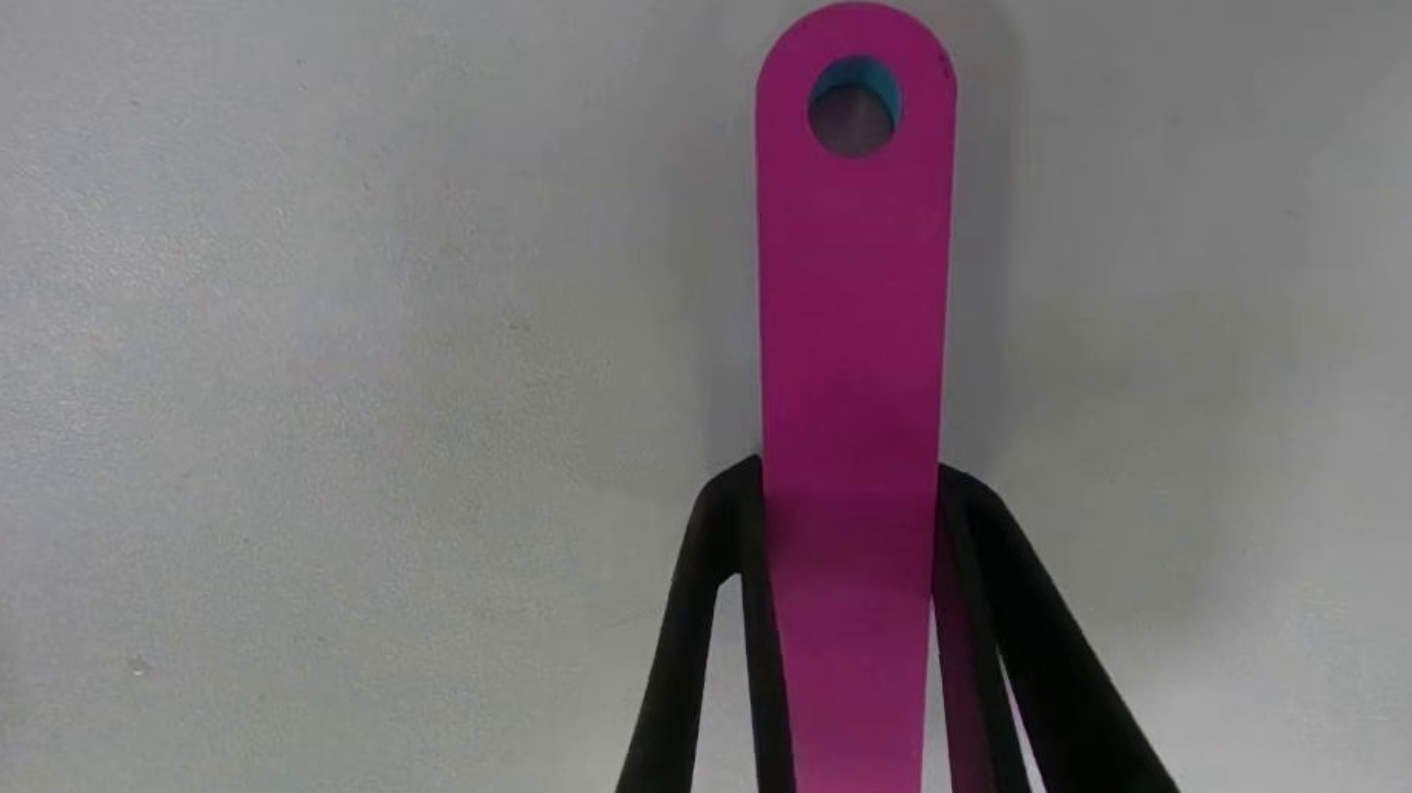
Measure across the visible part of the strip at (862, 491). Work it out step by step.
Real size ≈ 1.9 cm
Edges: (764, 487), (935, 495)
Size in the image = √((935 - 764)² + (495 - 487)²) = 171 px
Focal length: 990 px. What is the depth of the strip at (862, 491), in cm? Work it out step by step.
Depth = focal length × real size / size in the image = 990 × 1.9 / 171 = 11.0 cm
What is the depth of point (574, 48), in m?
0.10
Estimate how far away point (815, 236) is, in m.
0.10
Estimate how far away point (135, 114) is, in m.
0.10
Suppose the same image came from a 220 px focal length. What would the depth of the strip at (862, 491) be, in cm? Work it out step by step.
Depth = focal length × real size / size in the image = 220 × 1.9 / 171 = 2.4 cm
